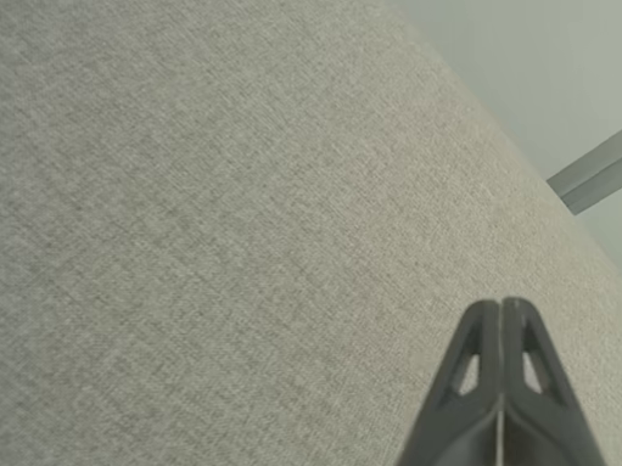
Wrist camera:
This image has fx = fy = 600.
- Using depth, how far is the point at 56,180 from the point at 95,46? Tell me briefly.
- Roughly 5.6 cm.
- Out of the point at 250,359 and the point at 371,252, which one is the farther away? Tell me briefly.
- The point at 371,252, I'd say.
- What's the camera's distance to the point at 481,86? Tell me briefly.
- It's roughly 71.1 cm from the lens.
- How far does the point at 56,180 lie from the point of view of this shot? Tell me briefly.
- That's 18.3 cm.
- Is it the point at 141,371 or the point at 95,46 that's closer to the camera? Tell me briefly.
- The point at 141,371 is the nearer one.
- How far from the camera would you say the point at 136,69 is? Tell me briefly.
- Somewhere near 22.1 cm.
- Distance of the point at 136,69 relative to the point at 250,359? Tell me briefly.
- About 10.4 cm.
